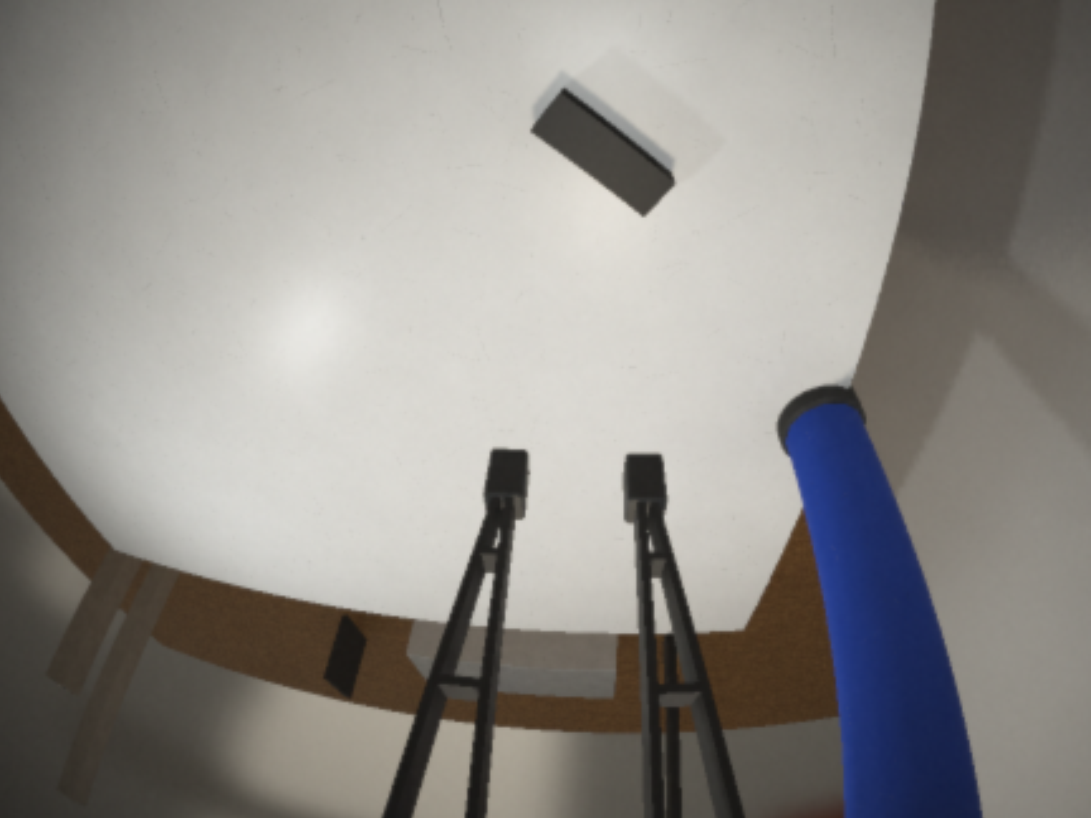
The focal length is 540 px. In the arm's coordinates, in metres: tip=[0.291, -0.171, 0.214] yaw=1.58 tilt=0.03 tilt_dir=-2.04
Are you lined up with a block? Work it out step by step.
Block: at (604, 152)
Going straight down, the gripper lands at: (597, 166)
Gap right in the picture ≈ 0.005 m
Gap up in the picture ≈ 0.010 m
Picture right, in the arm's axes = (cos(yaw), sin(yaw)) = (cos(1.58), sin(1.58)) = (-0.009, 1.000)
Picture up, in the arm's axes = (-sin(yaw), cos(yaw)) = (-1.000, -0.009)
Move = gap right × picture right + gap up × picture up = 0.005 × (-0.009, 1.000) + 0.010 × (-1.000, -0.009) = (-0.010, 0.005) m
Goal = tip + move = (0.291, -0.171) + (-0.010, 0.005) = (0.281, -0.166) m
Distance to move = √((-0.010)² + 0.005²) = 0.011 m
Lined up (within 0.02 m)? 0.011 < 0.02, so yes
